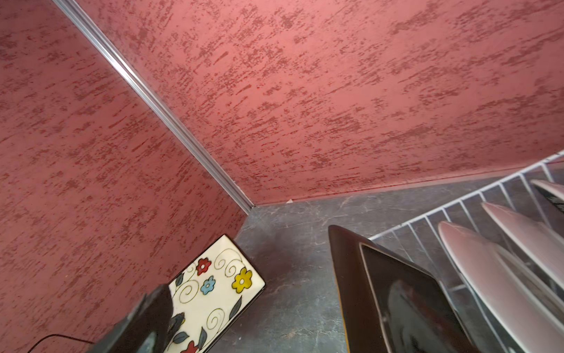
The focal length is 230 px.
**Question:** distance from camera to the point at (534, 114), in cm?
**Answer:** 39 centimetres

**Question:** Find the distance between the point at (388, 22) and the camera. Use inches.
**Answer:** 15 inches

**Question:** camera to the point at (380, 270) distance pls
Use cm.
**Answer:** 29 centimetres

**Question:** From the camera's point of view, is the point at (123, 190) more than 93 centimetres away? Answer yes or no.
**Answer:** no

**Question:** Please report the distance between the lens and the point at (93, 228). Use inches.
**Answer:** 25 inches

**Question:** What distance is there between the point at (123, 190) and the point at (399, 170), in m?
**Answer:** 0.77 metres

